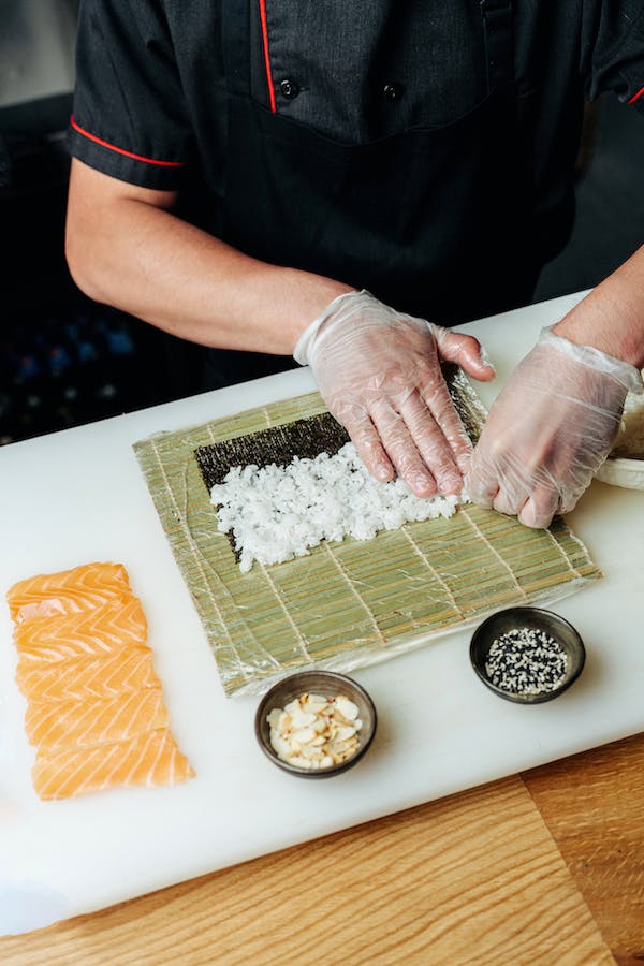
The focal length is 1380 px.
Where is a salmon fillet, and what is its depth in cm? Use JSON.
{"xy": [90, 684], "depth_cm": 85.2}
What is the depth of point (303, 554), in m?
0.920
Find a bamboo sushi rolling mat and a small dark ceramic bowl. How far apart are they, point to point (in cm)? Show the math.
Bamboo sushi rolling mat: at (347, 572), depth ≈ 90.9 cm
Small dark ceramic bowl: at (327, 690), depth ≈ 82.8 cm
Offset across the image ≈ 6.7 cm
Depth offset = 90.9 - 82.8 = 8.1 cm
Distance = sqrt(offset across the image^2 + depth offset^2) = sqrt(6.7^2 + 8.1^2) = 10.5 cm
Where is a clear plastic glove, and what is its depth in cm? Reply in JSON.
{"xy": [394, 390], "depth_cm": 98.8}
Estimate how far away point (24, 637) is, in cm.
87.8
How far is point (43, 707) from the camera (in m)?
0.843
